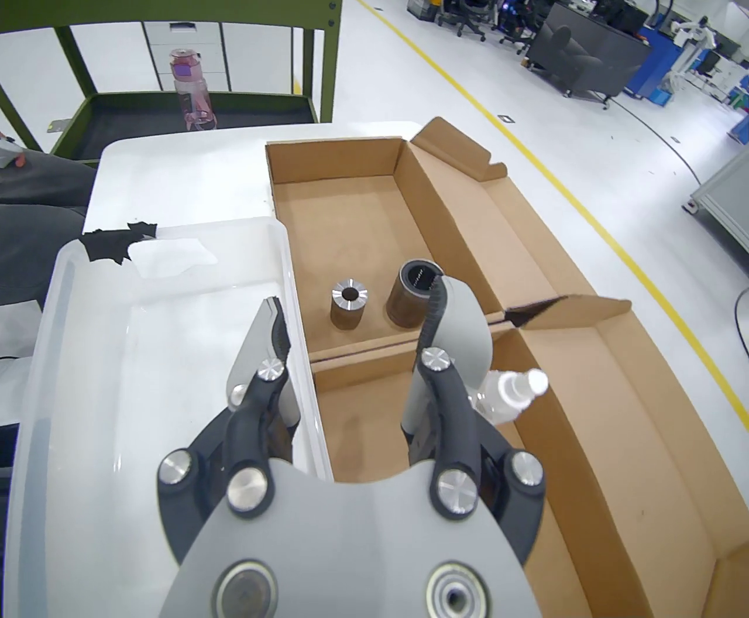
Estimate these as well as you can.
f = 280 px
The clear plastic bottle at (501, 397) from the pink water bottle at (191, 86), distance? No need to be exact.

roughly 895 mm

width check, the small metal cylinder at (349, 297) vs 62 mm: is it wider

no

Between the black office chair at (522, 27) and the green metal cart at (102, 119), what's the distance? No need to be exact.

roughly 4717 mm

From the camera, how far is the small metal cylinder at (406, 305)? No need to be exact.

roughly 309 mm

